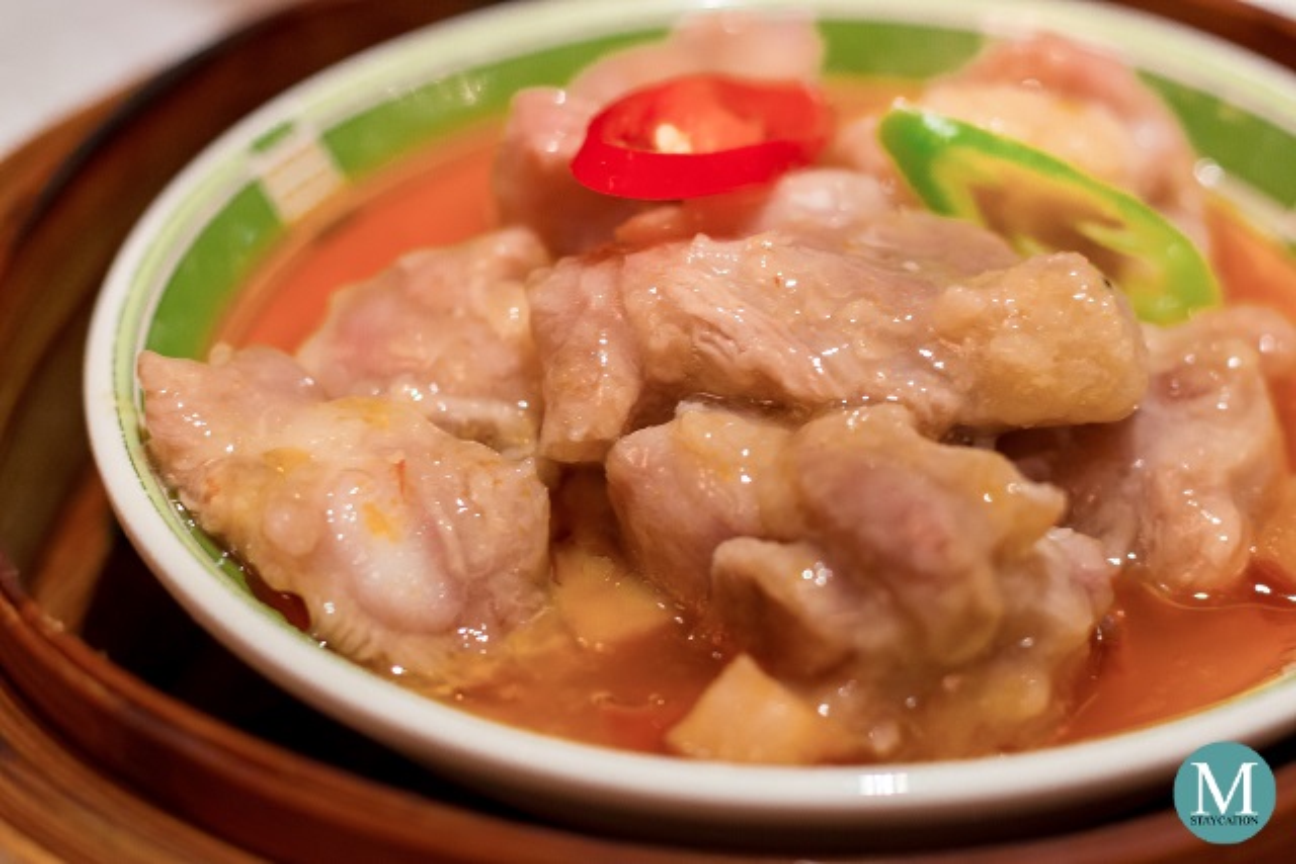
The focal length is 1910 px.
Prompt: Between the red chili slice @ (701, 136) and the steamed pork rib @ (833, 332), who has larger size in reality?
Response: Probably the steamed pork rib.

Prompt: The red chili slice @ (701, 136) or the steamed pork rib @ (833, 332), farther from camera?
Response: The red chili slice, it's more distant.

